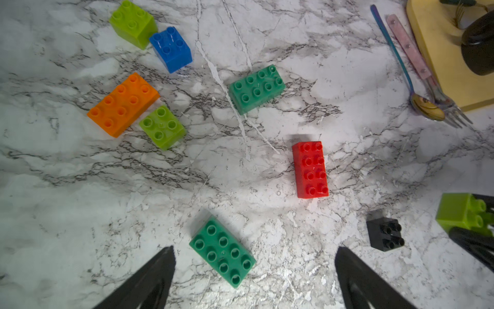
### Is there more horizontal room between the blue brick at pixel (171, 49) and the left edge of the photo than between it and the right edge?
no

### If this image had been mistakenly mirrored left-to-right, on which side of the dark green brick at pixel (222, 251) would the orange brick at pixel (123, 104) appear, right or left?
right

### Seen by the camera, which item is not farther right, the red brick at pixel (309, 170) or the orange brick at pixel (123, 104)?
the orange brick

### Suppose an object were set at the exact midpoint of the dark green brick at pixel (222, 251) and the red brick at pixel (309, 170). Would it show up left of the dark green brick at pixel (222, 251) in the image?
no

